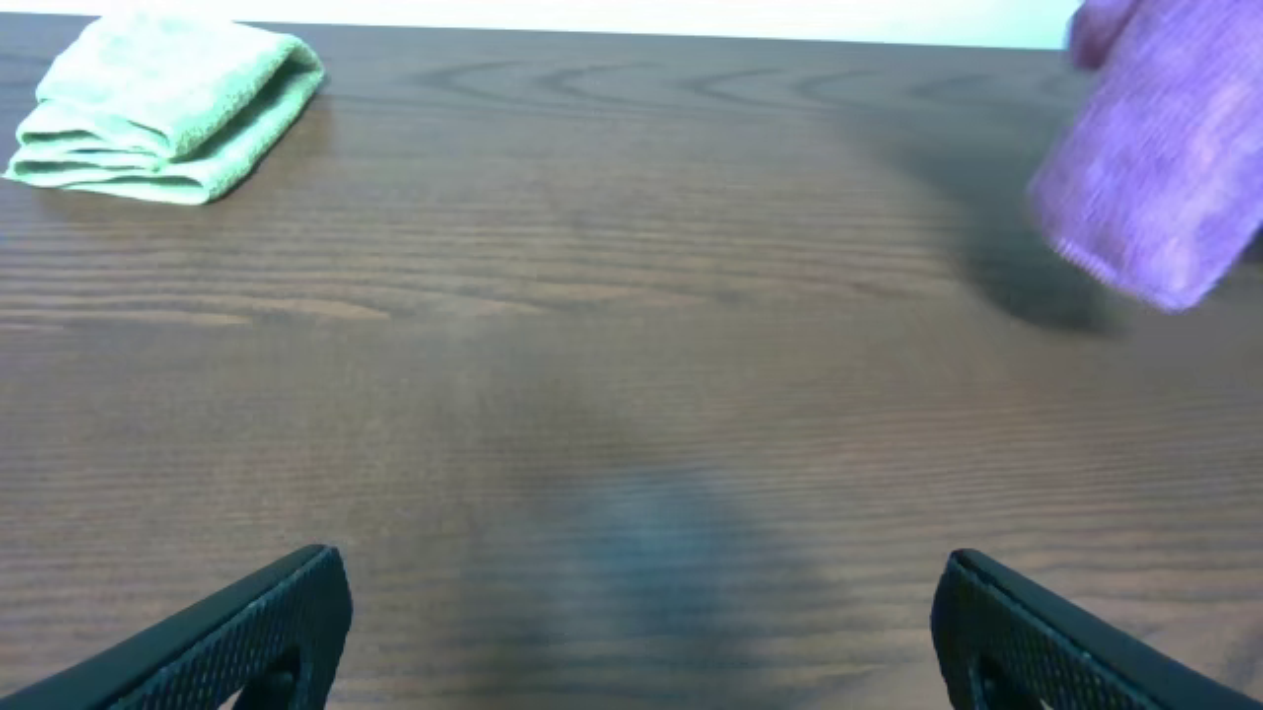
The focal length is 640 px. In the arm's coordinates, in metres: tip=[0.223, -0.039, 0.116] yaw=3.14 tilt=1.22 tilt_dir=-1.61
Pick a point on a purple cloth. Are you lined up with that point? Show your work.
Purple cloth: pixel (1147, 186)
Where the gripper would land if it went straight down: below the image
Error right in the image ≈ 0.208 m
Error up in the image ≈ 0.182 m
Image right, in the arm's axes = (cos(yaw), sin(yaw)) = (cos(3.14), sin(3.14)) = (-1.000, 0.002)
Image up, in the arm's axes = (-sin(yaw), cos(yaw)) = (-0.002, -1.000)
Move = error right × image right + error up × image up = 0.208 × (-1.000, 0.002) + 0.182 × (-0.002, -1.000) = (-0.208, -0.182) m
Target = tip + move = (0.223, -0.039) + (-0.208, -0.182) = (0.015, -0.221) m
Length of the move = √((-0.208)² + (-0.182)²) = 0.276 m
Lined up (within 0.02 m)? 0.276 ≥ 0.02, so no
